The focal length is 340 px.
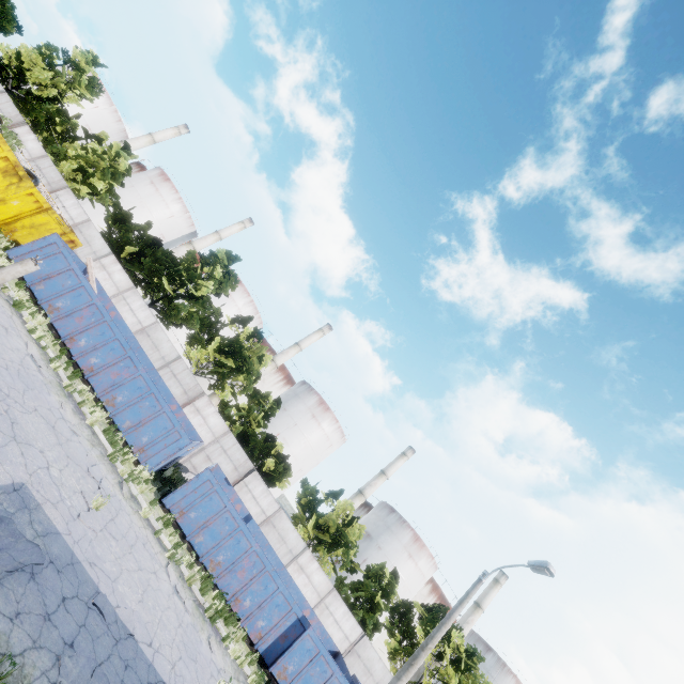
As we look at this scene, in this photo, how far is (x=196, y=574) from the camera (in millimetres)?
12086

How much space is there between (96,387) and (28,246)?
7348 millimetres

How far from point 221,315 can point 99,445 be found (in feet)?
55.4

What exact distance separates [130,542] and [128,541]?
4.3 inches

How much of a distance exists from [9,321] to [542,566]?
20.2 meters

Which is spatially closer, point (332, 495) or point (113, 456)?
point (113, 456)

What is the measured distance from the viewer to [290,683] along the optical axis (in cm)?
1344

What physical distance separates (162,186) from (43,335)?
180ft

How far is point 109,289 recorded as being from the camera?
22562mm

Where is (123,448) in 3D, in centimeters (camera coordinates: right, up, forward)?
(-866, -421, 1355)

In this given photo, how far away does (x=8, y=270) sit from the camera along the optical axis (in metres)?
12.5

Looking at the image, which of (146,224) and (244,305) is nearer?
(146,224)

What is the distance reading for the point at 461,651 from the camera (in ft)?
79.3

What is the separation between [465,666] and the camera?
23359 mm

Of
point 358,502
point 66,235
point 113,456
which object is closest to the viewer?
point 113,456

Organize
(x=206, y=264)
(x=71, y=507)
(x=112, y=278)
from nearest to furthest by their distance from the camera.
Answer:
(x=71, y=507) < (x=112, y=278) < (x=206, y=264)

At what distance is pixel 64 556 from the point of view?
7.06 m

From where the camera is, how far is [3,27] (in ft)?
98.3

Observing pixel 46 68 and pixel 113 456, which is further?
pixel 46 68

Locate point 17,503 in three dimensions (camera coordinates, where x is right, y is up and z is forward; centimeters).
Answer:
(-639, -319, 674)

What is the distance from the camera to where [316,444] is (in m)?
52.8

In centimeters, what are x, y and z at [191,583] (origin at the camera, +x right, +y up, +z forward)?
(-523, -839, 1191)

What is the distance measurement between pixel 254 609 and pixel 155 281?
72.4 feet
